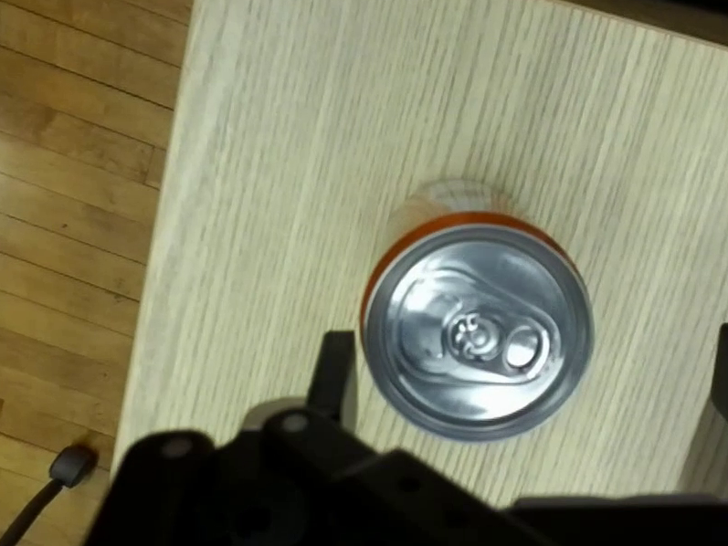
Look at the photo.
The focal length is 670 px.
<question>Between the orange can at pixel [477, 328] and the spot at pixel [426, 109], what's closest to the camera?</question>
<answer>The orange can at pixel [477, 328]</answer>
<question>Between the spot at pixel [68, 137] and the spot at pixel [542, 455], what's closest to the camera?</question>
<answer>The spot at pixel [542, 455]</answer>
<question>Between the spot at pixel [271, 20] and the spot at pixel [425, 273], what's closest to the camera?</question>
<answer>The spot at pixel [425, 273]</answer>
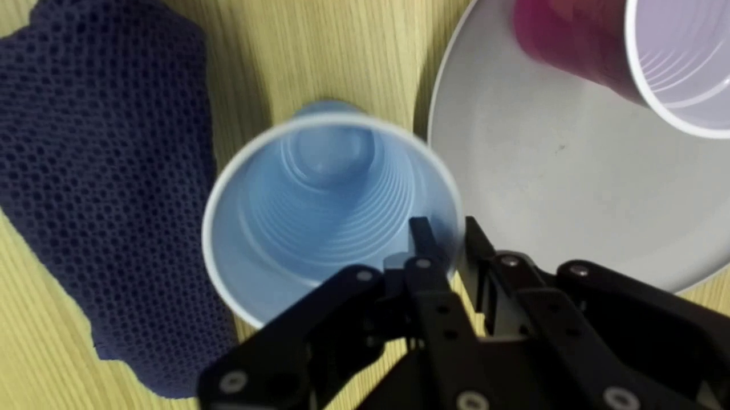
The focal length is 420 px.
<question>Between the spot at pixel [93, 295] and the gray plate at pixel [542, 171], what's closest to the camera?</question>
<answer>The spot at pixel [93, 295]</answer>
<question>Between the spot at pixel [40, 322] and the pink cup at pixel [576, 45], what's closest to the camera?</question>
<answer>The pink cup at pixel [576, 45]</answer>
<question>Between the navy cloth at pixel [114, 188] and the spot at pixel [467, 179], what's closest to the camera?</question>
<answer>The navy cloth at pixel [114, 188]</answer>
